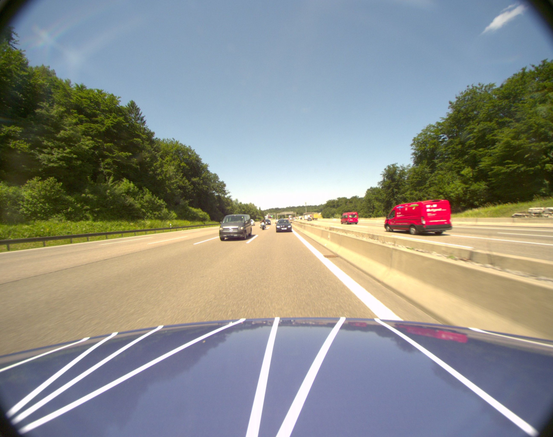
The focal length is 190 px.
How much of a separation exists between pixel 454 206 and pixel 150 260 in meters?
15.9

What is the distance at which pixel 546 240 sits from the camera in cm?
1029

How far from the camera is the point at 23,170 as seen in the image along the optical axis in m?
20.9

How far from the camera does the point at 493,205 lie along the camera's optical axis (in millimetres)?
10337

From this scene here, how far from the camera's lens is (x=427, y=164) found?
2287 inches

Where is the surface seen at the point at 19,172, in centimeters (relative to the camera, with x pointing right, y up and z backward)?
(-2733, 515, -2058)

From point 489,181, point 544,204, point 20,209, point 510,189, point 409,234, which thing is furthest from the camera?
point 489,181

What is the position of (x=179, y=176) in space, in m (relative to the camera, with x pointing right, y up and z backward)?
(-29.37, 13.26, -57.91)

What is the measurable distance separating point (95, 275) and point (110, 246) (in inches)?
399

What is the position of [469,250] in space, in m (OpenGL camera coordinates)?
(8.39, -1.29, -8.49)

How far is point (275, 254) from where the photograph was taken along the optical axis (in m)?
8.97

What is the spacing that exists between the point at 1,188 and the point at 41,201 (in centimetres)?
406

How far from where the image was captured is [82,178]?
101 feet

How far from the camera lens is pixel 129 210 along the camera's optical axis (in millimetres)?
30832

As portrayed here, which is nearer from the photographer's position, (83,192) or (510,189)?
(83,192)

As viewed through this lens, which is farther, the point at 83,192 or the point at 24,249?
the point at 83,192

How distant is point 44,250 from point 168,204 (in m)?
33.3

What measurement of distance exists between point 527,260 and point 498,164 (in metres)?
33.7

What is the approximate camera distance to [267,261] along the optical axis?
24.4 ft

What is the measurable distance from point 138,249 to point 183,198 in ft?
169

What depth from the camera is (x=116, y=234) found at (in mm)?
21220

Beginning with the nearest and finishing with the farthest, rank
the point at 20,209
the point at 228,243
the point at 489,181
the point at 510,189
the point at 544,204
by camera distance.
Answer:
the point at 228,243 < the point at 20,209 < the point at 544,204 < the point at 510,189 < the point at 489,181

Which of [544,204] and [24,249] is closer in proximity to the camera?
[24,249]
